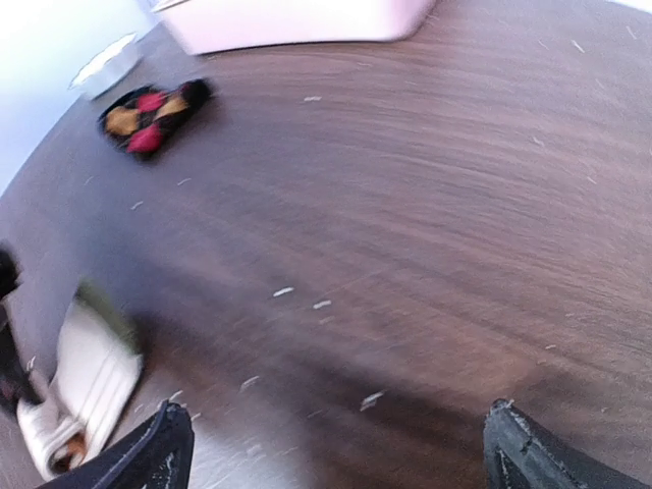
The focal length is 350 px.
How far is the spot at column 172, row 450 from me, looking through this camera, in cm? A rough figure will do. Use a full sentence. The depth of the spot at column 172, row 450 is 8 centimeters.
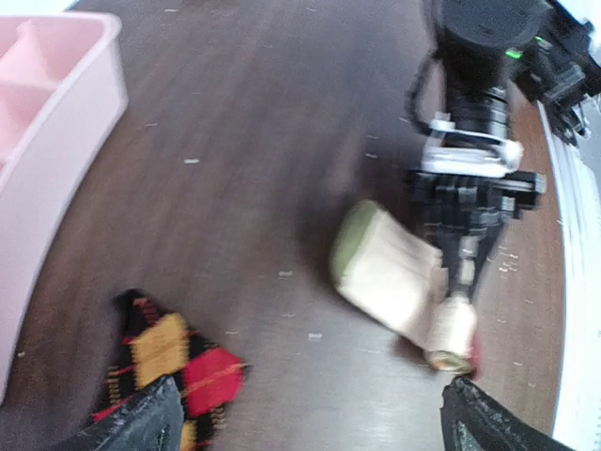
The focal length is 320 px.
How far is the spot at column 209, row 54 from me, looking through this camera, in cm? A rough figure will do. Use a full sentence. The depth of the spot at column 209, row 54 is 27 centimeters.
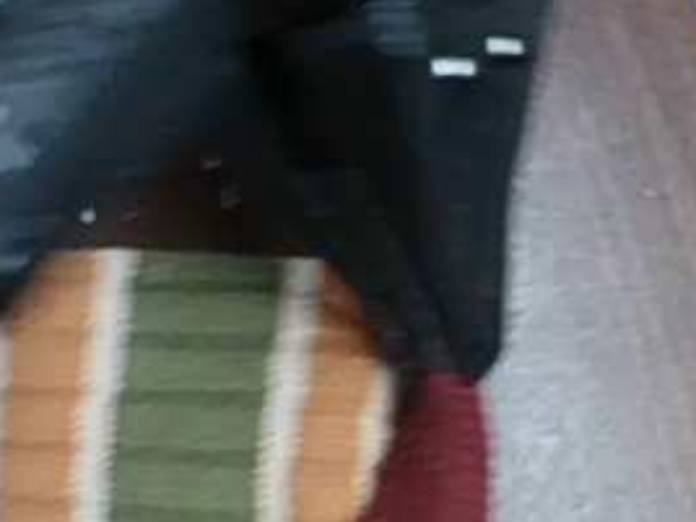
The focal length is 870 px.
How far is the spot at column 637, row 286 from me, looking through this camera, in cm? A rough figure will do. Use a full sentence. The depth of the spot at column 637, row 286 is 20 centimeters.
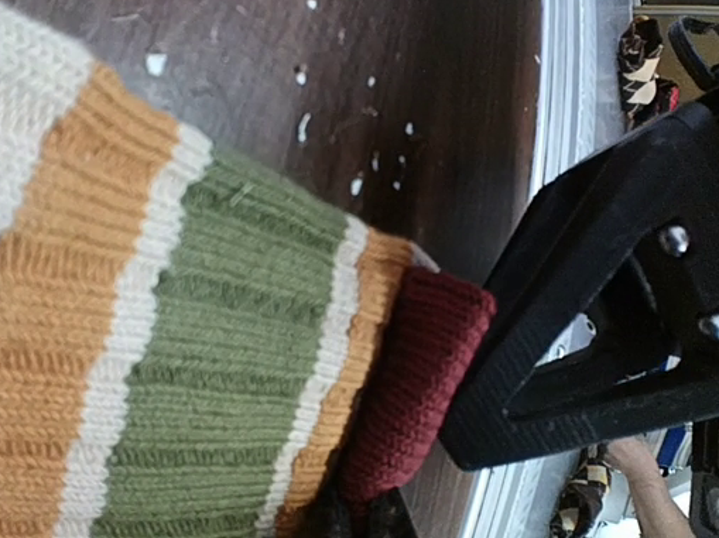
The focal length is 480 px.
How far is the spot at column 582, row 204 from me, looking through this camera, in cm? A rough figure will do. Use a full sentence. The depth of the spot at column 582, row 204 is 9 centimeters.
